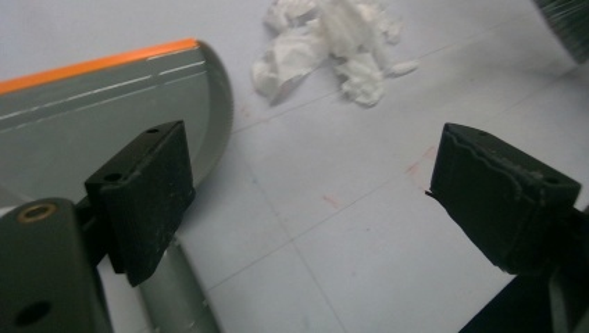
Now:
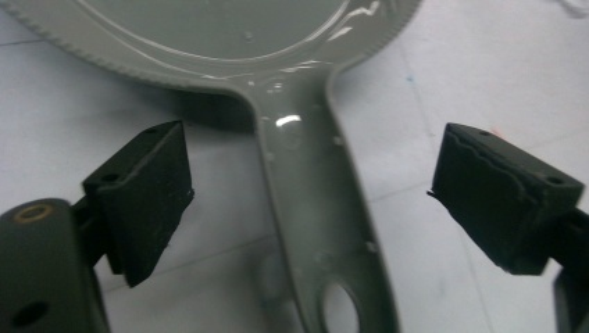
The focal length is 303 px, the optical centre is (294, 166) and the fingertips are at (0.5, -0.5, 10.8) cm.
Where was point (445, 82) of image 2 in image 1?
[281, 176]
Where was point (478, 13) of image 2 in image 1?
[297, 124]
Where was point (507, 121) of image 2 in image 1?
[334, 188]
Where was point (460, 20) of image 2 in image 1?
[285, 132]
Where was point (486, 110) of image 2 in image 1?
[316, 185]
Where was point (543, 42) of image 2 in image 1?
[349, 129]
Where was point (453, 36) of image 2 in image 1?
[282, 144]
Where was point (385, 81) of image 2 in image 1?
[236, 187]
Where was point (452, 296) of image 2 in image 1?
[316, 327]
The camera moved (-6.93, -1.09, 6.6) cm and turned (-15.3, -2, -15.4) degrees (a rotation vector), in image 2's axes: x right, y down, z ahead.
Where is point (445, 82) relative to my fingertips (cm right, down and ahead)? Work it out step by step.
Same point in image 1: (281, 176)
Lens distortion: small
Without the rotation = (281, 176) rotated by (15.3, 2, 15.4) degrees = (300, 92)
Shift in x = 300 - 445 = -145 px
Pixels from centre = 300 - 294 = 6 px
Depth = (focal length * move right - pixels from centre * move ahead) / shift = (303 * (-6.93) - 6 * 6.6) / (-145) = (-2099.79 - 39.6) / (-145) = -2139.39 / (-145) = 14.8 cm
Right of the camera = (x - centre x) * depth / focal length = (445 - 294) * 14.8 / 303 = 7.4 cm
Down from the camera = (y - centre y) * depth / focal length = (82 - 166) * 14.8 / 303 = -4.1 cm
Offset = (right, down, depth) - fingertips = (7.4, -4.1, 14.8) - (0.5, -0.5, 10.8) = (6.9, -3.6, 4.0) cm
Would the fingertips close on that exact spot? no
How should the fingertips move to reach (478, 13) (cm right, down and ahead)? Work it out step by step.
Same point in image 1: (297, 124)
Lens distortion: small
Without the rotation = (297, 124) rotated by (15.3, 2, 15.4) degrees = (332, 41)
Shift in x = 332 - 478 = -146 px
Pixels from centre = 332 - 294 = 38 px
Depth = (focal length * move right - pixels from centre * move ahead) / shift = (303 * (-6.93) - 38 * 6.6) / (-146) = (-2099.79 - 250.8) / (-146) = -2350.59 / (-146) = 16.1 cm
Right of the camera: about 9.9 cm
Down from the camera: about -8.3 cm
Offset = (right, down, depth) - fingertips = (9.9, -8.3, 16.1) - (0.5, -0.5, 10.8) = (9.4, -7.8, 5.3) cm
Would the fingertips close on that exact spot? no
